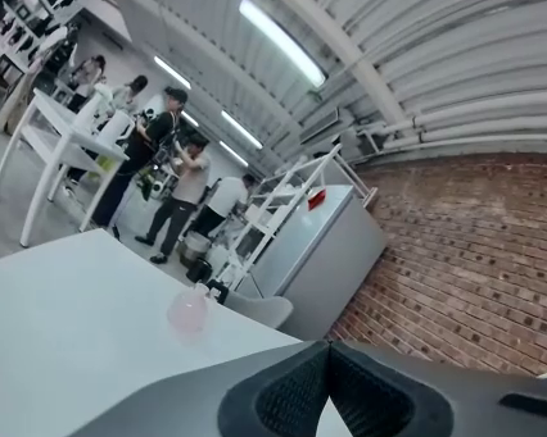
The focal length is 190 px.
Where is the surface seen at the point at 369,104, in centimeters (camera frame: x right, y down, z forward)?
(107.0, -143.7, 202.5)

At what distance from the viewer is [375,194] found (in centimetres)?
187.0

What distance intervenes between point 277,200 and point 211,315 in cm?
196.9

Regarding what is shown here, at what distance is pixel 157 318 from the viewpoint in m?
0.348

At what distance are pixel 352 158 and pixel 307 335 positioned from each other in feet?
7.676

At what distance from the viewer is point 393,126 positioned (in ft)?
5.176

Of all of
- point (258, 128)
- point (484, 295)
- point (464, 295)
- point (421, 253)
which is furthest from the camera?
point (258, 128)

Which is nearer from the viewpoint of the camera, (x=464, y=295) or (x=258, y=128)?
(x=464, y=295)

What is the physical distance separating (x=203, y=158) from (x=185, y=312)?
2173 millimetres

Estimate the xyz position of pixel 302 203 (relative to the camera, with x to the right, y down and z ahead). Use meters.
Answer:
(0.224, -0.125, 1.531)

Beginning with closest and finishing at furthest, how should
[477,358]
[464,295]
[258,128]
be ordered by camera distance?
[477,358], [464,295], [258,128]

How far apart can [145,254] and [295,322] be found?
1963 millimetres

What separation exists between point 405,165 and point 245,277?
1947mm

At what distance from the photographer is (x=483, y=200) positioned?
0.817 metres

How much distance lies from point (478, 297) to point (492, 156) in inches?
47.95

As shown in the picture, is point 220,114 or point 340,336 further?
point 220,114

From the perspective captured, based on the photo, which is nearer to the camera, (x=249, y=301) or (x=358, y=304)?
(x=249, y=301)

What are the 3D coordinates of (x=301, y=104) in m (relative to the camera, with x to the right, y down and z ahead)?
(0.365, -1.853, 2.953)

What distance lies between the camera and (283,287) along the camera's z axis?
3.409ft

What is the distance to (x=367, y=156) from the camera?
7.317 ft

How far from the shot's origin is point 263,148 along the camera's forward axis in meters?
4.619

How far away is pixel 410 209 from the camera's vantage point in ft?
4.399

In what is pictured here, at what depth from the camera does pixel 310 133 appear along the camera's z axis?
9.532 ft
